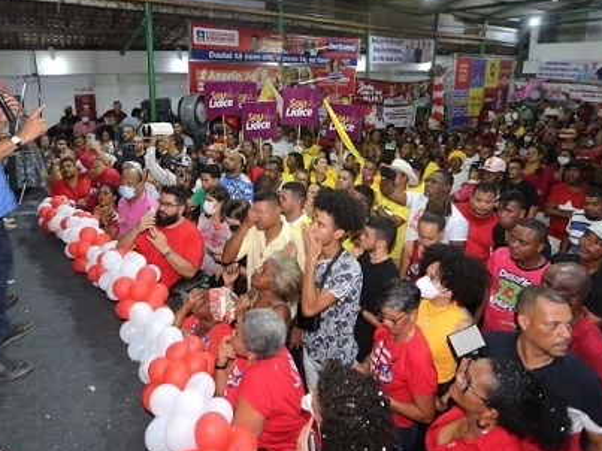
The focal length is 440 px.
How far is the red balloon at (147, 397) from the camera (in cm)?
265.6
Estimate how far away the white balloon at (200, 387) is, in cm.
252.0
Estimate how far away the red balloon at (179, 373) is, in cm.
258.5
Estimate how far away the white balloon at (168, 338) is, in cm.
292.0
